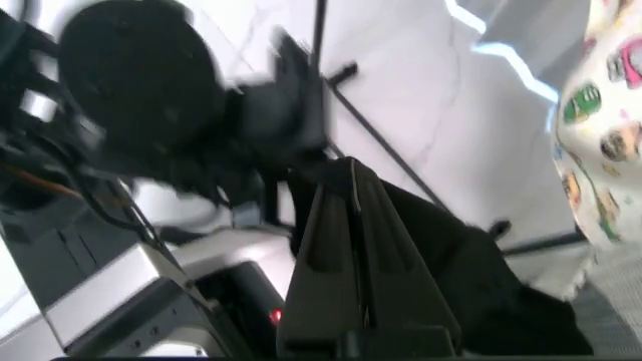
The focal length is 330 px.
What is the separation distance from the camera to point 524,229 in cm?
100.0

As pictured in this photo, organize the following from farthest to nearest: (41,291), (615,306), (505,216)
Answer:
(505,216) > (615,306) > (41,291)

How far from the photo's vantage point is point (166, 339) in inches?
15.60

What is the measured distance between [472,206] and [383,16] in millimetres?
768

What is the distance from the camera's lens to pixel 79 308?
1.254 feet

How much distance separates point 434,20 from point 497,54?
0.865 ft

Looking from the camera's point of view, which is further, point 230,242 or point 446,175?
point 446,175

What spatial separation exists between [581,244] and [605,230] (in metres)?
0.244

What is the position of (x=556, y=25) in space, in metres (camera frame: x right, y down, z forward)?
(0.804, -0.523, 1.093)

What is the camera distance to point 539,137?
3.630ft

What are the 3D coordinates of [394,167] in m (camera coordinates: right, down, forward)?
(0.240, -0.040, 1.033)

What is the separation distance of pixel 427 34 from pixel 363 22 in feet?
0.800

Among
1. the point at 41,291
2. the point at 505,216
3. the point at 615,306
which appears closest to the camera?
the point at 41,291

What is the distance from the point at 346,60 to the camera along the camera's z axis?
115.7 centimetres

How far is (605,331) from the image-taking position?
0.687 m

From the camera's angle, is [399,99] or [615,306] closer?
[615,306]

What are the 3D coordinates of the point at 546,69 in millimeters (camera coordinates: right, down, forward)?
(832, -404, 1182)

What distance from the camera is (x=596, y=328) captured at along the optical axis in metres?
0.703

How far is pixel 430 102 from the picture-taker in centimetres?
112.5

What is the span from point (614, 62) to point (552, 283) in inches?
15.73

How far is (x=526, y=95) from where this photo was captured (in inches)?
45.50

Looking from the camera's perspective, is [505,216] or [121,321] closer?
[121,321]

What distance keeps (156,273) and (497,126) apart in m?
1.116
